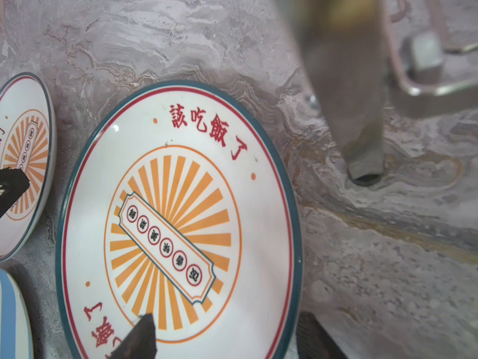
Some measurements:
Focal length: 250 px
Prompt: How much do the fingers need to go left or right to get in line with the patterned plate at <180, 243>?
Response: I'd say 1.1 in to the left.

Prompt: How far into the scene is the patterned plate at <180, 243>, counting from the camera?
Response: The depth is 6.6 in.

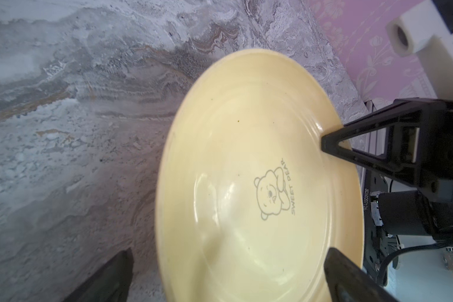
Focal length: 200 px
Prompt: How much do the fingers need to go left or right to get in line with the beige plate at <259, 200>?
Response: I'd say 1.0 in to the right.

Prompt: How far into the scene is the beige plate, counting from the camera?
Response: The depth is 6.1 in.

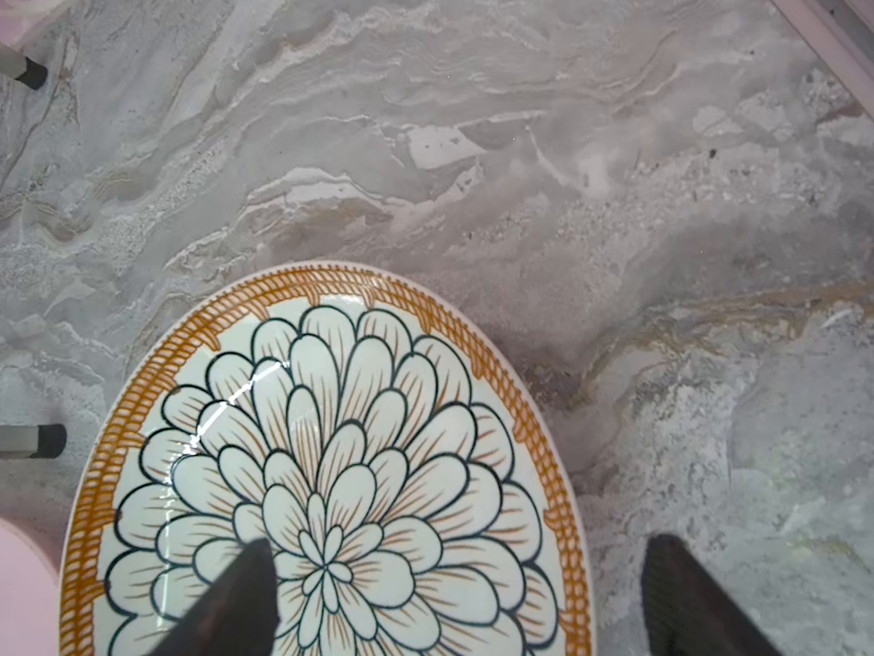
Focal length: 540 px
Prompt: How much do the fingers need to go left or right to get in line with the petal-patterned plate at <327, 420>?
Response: I'd say 2.0 in to the left.

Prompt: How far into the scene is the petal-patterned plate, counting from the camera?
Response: The depth is 8.9 in.

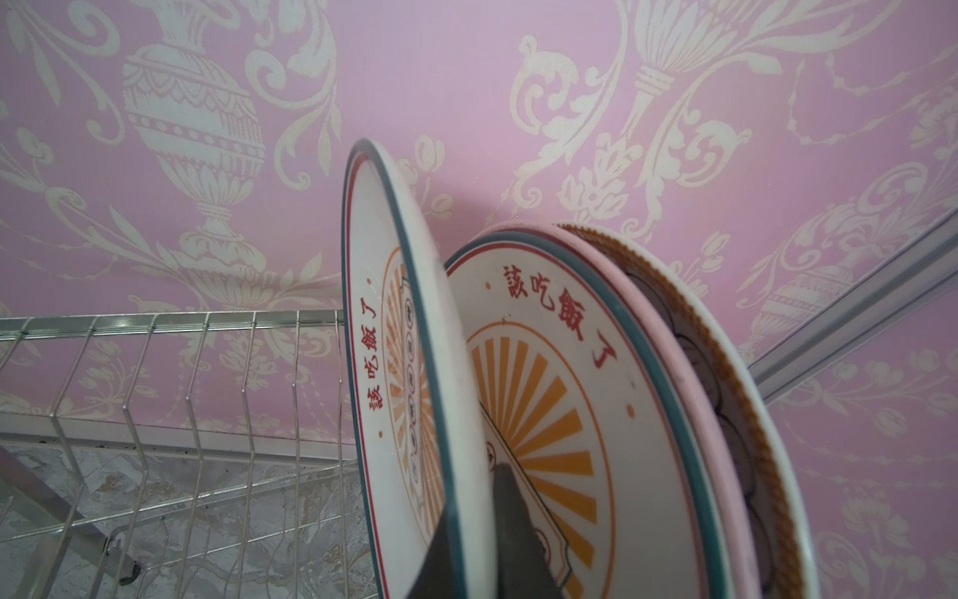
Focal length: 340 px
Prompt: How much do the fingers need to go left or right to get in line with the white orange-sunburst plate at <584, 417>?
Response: I'd say 1.4 in to the right.

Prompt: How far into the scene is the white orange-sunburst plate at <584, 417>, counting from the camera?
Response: The depth is 4.4 in.

